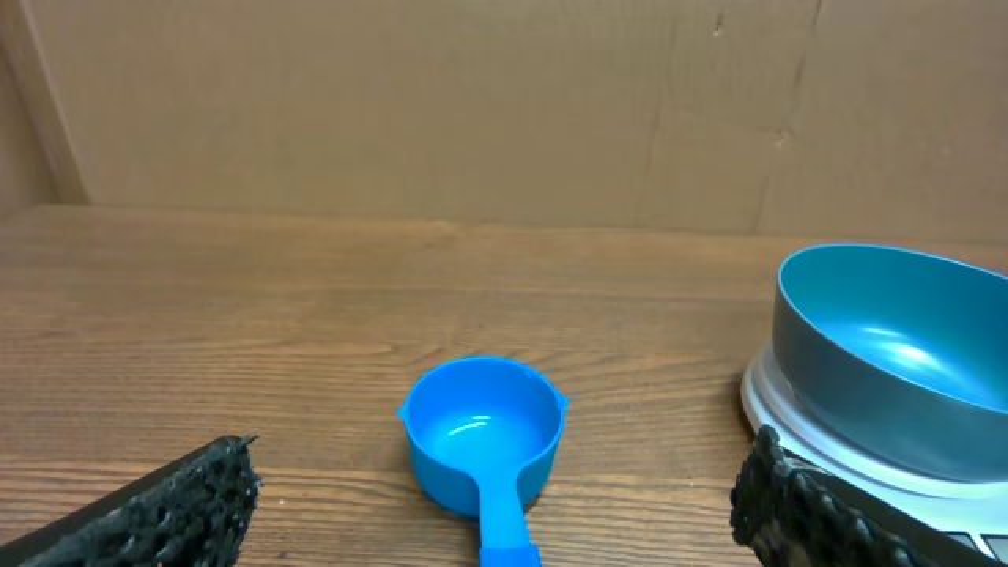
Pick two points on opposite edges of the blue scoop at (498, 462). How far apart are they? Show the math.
True span ≈ 7.0 cm
Edges: (412, 448), (548, 471)
Apparent span = sqrt((548 - 412)^2 + (471 - 448)^2) = 138 px
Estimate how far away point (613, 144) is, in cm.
57.0
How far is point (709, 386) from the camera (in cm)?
37.1
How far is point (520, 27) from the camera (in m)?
0.51
